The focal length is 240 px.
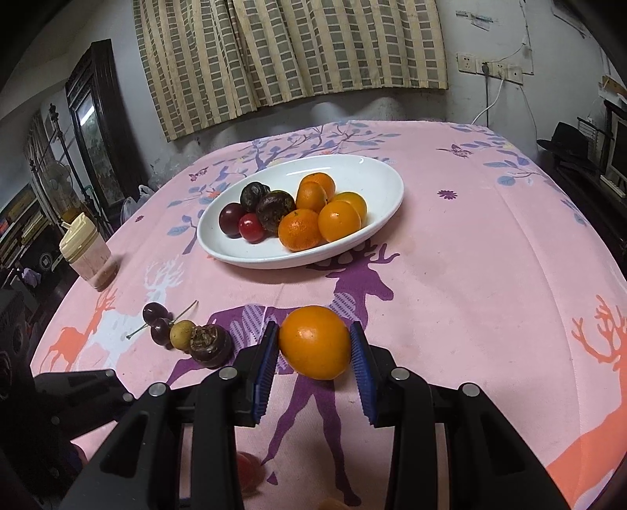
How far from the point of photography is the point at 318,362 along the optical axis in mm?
105

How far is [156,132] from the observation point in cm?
110.1

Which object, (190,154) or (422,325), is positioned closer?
(422,325)

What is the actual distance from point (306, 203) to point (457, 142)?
1.346ft

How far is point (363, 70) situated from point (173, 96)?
973mm

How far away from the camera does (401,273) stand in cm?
19.5

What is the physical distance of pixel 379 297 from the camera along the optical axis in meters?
0.184

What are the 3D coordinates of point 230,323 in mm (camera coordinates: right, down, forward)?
(-74, 49, 198)

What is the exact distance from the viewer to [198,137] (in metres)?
1.114

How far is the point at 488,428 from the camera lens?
47 millimetres

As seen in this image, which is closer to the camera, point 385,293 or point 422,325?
point 422,325

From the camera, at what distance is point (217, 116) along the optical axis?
34.13 inches

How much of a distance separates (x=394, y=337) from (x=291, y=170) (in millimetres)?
315

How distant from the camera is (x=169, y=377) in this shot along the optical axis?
16.7 centimetres

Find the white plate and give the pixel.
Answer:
(386, 198)

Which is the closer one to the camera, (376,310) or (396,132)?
(376,310)

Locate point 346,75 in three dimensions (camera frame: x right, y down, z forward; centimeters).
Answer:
(12.2, -75.5, 72.4)

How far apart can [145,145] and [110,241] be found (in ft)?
4.136
